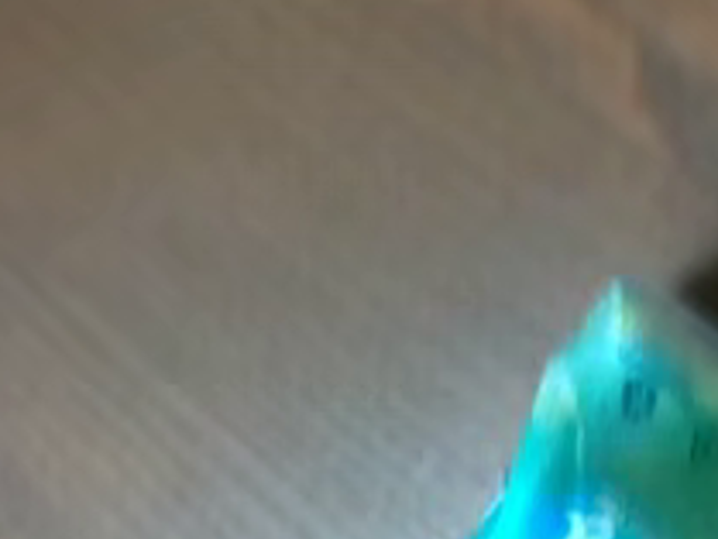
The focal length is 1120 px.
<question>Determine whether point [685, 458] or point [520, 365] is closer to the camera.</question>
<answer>Point [685, 458].</answer>
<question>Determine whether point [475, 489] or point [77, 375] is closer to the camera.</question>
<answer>Point [475, 489].</answer>
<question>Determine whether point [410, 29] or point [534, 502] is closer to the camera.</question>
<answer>Point [534, 502].</answer>
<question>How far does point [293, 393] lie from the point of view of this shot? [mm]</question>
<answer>186 mm.</answer>
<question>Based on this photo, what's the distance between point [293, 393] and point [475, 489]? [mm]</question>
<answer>35 mm.</answer>
